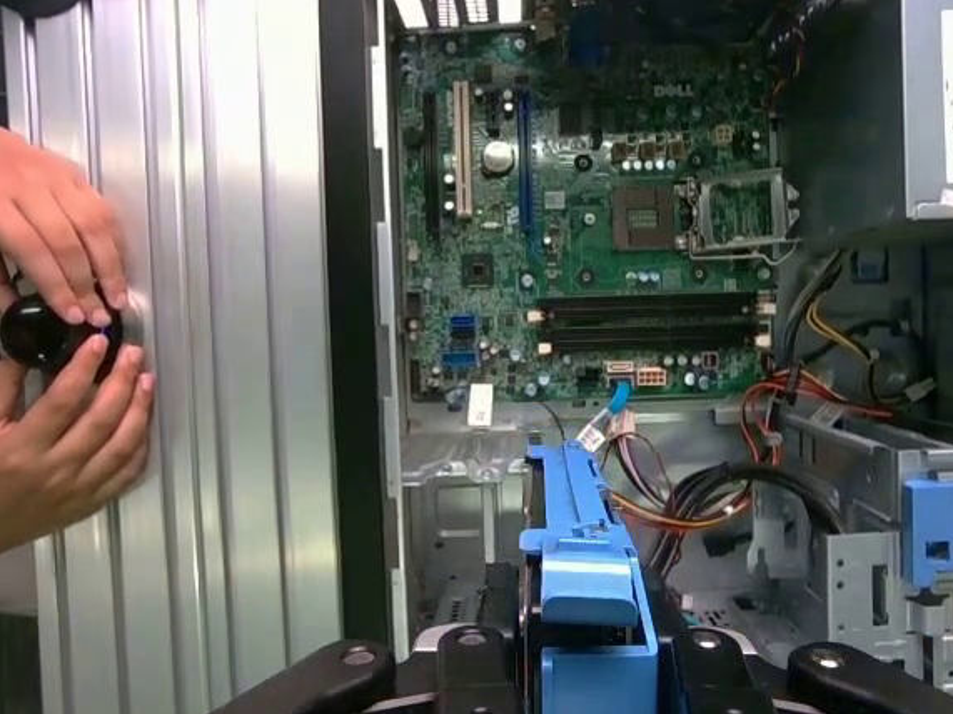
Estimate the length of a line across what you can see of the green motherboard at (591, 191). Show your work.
True size ≈ 21.7 cm
Edges: (589, 65), (596, 396)
Size in the image = √((596 - 589)² + (396 - 65)²) = 331 px
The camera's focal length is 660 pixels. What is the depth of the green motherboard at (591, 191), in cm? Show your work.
Distance from the camera = focal length × true size / size in the image = 660 × 21.7 / 331 = 43.3 cm
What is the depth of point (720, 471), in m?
0.40
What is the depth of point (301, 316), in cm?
45.4
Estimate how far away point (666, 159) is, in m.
0.43
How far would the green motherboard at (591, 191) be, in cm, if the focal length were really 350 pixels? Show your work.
Distance from the camera = focal length × true size / size in the image = 350 × 21.7 / 331 = 22.9 cm
